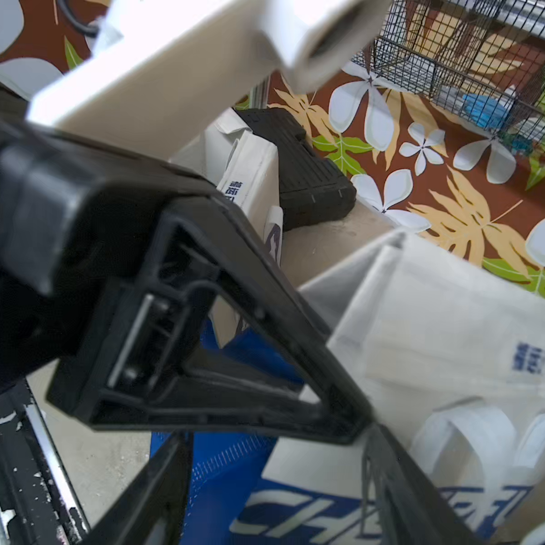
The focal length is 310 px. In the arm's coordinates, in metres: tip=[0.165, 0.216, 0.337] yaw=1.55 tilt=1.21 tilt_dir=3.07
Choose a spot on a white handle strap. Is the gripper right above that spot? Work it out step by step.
White handle strap: at (426, 449)
Where the gripper would land: (279, 446)
Gap right in the image ≈ 0.054 m
Gap up in the image ≈ 0.003 m
Image right, in the arm's axes = (cos(yaw), sin(yaw)) = (cos(1.55), sin(1.55)) = (0.021, 1.000)
Image up, in the arm's axes = (-sin(yaw), cos(yaw)) = (-1.000, 0.021)
Move = gap right × image right + gap up × image up = 0.054 × (0.021, 1.000) + 0.003 × (-1.000, 0.021) = (-0.002, 0.054) m
Target = tip + move = (0.165, 0.216) + (-0.002, 0.054) = (0.163, 0.270) m
Distance to move = √((-0.002)² + 0.054²) = 0.054 m
Lined up (within 0.02 m)? 0.054 ≥ 0.02, so no
